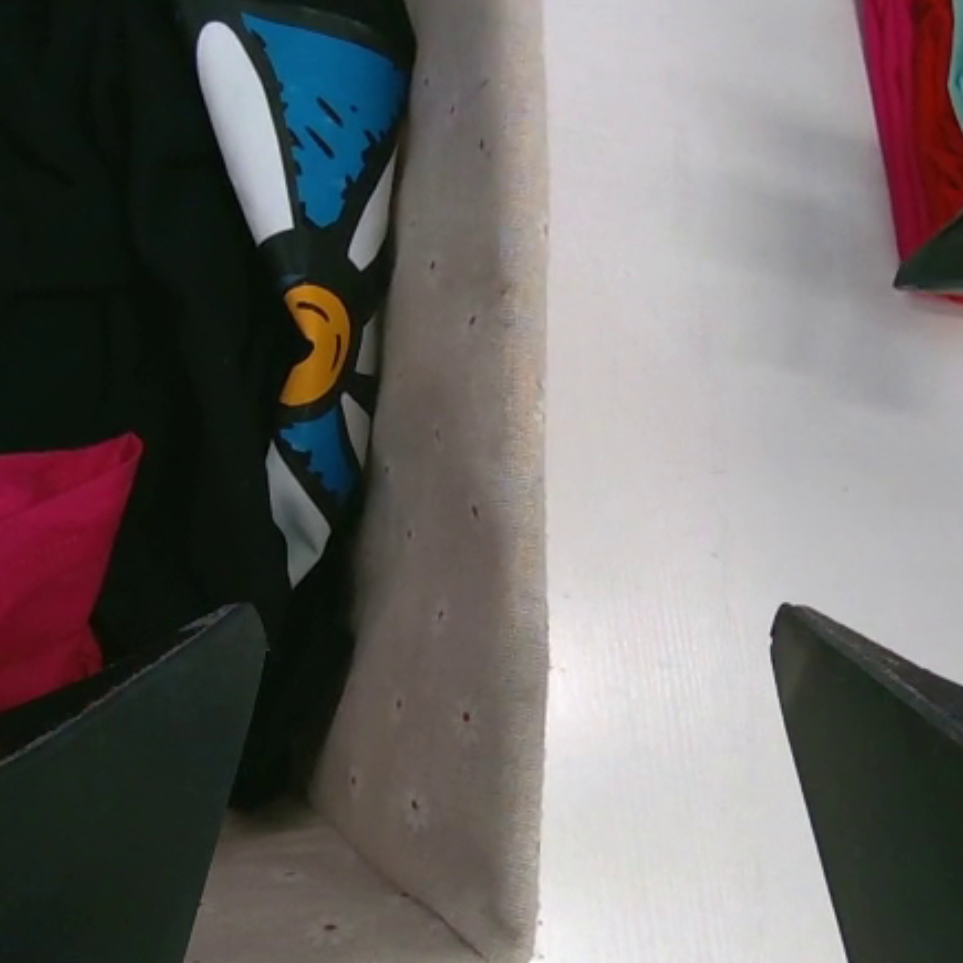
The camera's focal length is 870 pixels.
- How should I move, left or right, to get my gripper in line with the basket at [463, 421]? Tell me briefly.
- Hmm, left.
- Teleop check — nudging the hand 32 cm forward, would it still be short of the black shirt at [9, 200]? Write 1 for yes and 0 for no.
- 0
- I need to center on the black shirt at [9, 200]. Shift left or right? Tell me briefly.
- Left!
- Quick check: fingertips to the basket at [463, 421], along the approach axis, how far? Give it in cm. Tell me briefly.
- I'd say 7 cm.
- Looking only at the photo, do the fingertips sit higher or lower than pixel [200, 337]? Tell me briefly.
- The fingertips are lower in the photo.
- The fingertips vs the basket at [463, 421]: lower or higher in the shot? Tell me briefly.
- In the shot, the fingertips appear lower than the basket at [463, 421].
